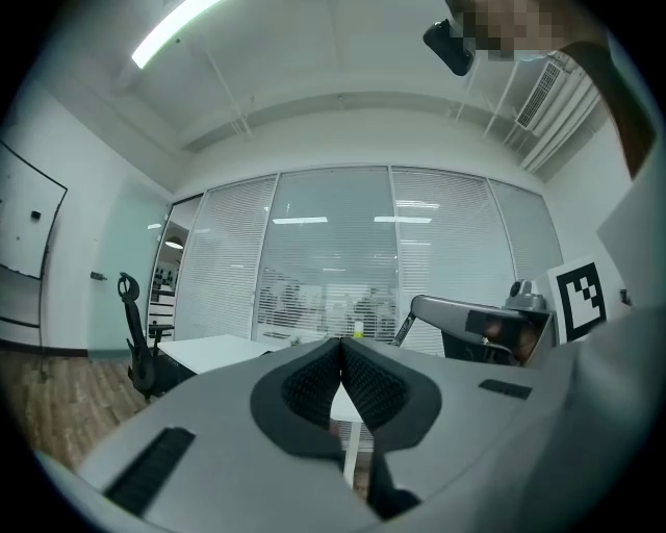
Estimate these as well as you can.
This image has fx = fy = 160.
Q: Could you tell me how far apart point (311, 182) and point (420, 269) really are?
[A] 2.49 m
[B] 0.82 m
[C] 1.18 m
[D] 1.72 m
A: C
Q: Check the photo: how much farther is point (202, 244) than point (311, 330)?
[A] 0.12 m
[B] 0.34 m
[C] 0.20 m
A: B
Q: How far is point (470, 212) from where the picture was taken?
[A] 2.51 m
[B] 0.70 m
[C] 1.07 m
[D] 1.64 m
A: C
